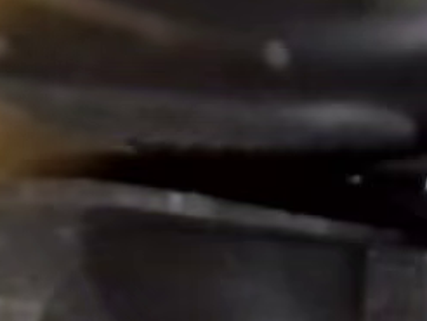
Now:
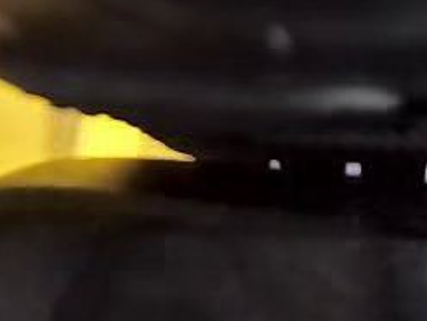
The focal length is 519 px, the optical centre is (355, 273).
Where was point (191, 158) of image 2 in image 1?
moved
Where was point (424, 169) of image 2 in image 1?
moved
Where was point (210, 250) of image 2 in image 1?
moved
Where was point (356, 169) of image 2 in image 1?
moved
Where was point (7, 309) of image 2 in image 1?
moved
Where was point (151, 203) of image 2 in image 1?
on the gripper
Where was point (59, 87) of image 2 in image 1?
on the gripper
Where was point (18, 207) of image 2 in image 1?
on the gripper
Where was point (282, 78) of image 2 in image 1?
on the gripper
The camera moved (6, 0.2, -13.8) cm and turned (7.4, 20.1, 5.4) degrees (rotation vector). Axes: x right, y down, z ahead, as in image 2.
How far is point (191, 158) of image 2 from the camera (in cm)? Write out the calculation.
Match in image 1: it moved, so can't triangulate
Estimated depth: about 7.2 cm
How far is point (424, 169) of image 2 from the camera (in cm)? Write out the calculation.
Match in image 1: it moved, so can't triangulate
Estimated depth: about 6.7 cm
